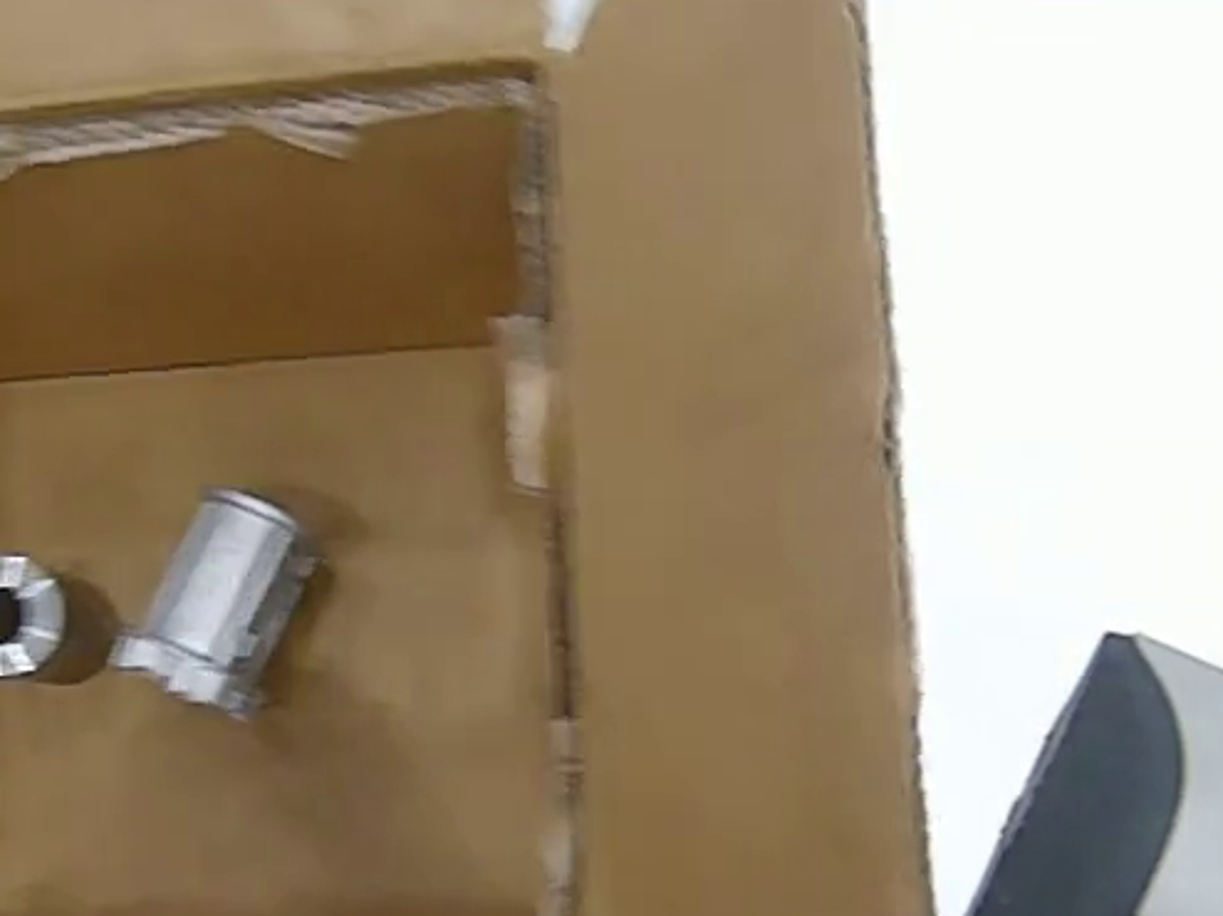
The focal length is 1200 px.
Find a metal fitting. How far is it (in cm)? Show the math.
Pixel: (219, 610)
Edges: (176, 695), (268, 503)
Size in the image = √((268 - 176)² + (695 - 503)²) = 213 px
Physical size ≈ 6.5 cm
Distance from the camera = focal length × physical size / size in the image = 1200 × 6.5 / 213 = 36.6 cm
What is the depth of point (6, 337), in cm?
38.6
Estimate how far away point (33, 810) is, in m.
0.419
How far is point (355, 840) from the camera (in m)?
0.404
